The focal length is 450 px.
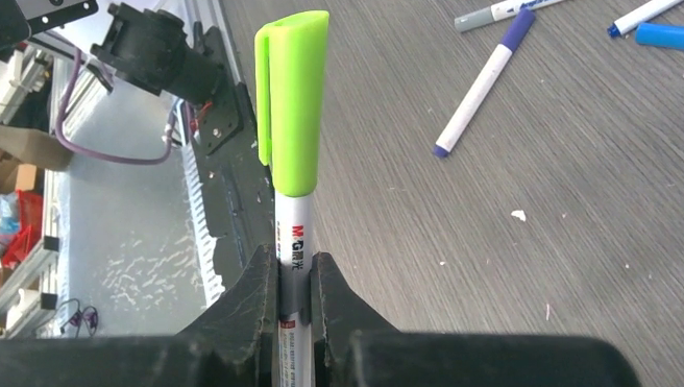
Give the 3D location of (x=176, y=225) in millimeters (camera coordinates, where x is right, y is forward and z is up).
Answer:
(-211, 559, -41)

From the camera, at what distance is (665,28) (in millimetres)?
283

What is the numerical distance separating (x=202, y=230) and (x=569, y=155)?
1.269 ft

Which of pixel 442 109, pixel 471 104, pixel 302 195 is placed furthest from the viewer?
pixel 442 109

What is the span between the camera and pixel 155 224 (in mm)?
591

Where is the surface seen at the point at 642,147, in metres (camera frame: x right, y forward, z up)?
(0.178, 0.281, 0.027)

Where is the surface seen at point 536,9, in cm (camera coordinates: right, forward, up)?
(14.2, 34.7, 13.5)

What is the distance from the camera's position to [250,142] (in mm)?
513

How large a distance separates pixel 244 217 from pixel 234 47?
0.824 feet

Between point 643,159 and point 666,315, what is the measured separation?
0.090m

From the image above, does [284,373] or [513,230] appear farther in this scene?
[513,230]

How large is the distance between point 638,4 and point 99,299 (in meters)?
0.694

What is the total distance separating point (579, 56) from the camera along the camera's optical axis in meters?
0.319

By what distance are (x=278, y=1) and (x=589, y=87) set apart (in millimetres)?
388

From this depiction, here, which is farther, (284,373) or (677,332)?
(677,332)

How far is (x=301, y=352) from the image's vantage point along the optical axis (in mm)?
127

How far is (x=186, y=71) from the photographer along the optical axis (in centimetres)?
53.1

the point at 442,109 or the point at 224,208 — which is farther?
the point at 224,208

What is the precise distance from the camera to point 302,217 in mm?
114

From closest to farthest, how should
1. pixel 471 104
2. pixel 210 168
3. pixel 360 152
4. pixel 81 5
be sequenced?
pixel 81 5 < pixel 471 104 < pixel 360 152 < pixel 210 168

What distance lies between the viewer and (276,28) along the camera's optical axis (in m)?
0.089

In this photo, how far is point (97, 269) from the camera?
66.3 centimetres
